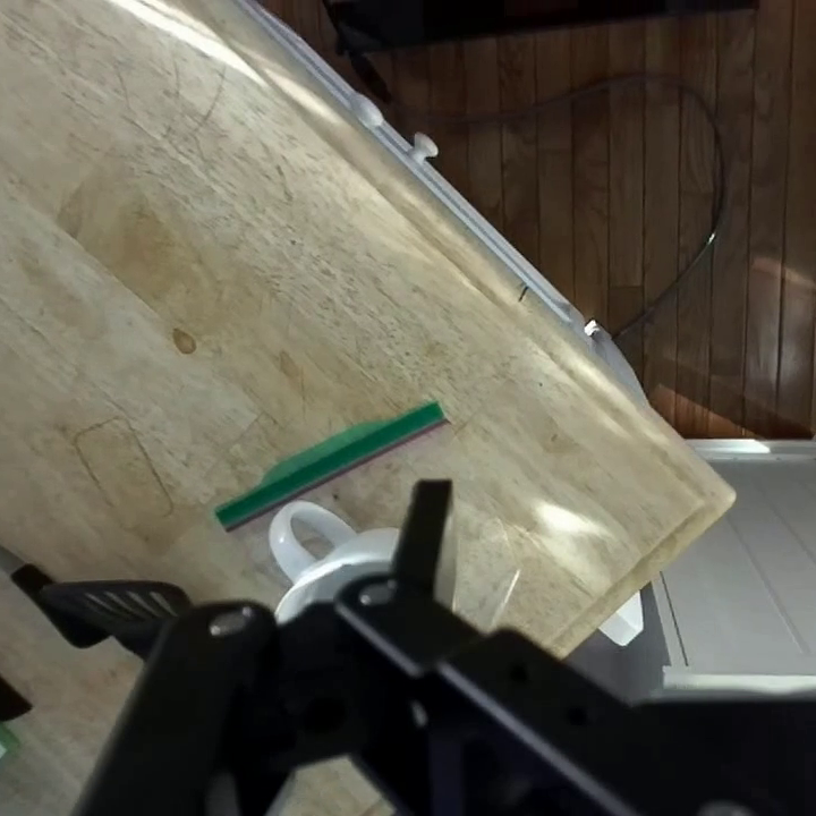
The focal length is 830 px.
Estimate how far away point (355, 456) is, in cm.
53.1
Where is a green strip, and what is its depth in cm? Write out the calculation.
Pixel: (371, 438)
Endpoints: (215, 515), (437, 404)
Span in the image = √((437 − 215)² + (515 − 404)²) = 248 px
Actual span ≈ 16.6 cm
Depth = focal length × actual span / span in the image = 830 × 16.6 / 248 = 55.6 cm
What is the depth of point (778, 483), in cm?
119.3
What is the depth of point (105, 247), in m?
0.52
